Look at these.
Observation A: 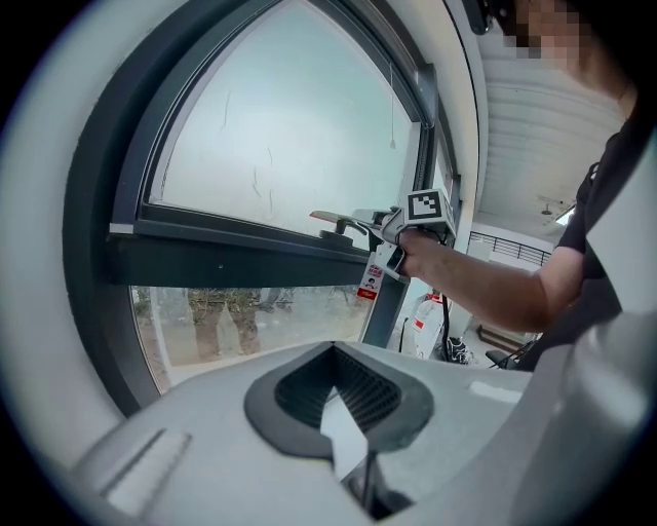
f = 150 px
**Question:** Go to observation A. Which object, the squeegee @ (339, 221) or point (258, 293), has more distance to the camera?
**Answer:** The squeegee @ (339, 221).

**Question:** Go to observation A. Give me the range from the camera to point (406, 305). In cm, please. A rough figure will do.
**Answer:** 126 centimetres.

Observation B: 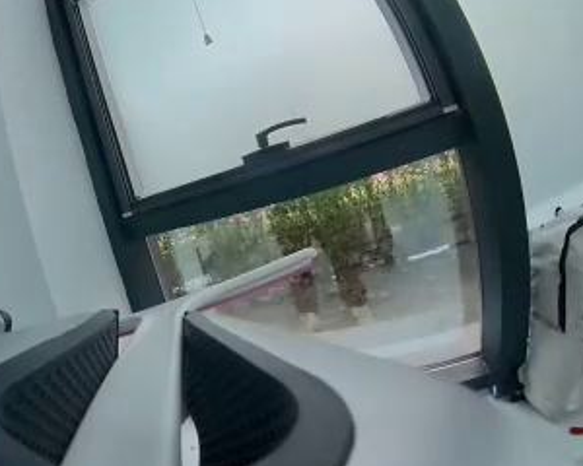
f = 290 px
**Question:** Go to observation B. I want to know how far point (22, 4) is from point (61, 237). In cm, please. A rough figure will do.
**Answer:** 74 centimetres.

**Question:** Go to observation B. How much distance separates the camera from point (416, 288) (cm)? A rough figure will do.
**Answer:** 84 centimetres.

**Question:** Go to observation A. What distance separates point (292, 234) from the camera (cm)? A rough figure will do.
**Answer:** 29 centimetres.

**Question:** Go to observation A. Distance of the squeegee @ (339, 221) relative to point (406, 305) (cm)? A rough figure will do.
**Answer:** 118 centimetres.

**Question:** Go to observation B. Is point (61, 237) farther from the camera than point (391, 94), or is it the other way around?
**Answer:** Point (391, 94).

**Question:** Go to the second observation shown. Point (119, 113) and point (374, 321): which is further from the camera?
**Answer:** Point (374, 321).

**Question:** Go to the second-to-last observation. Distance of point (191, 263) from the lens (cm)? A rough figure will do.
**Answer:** 17 centimetres.

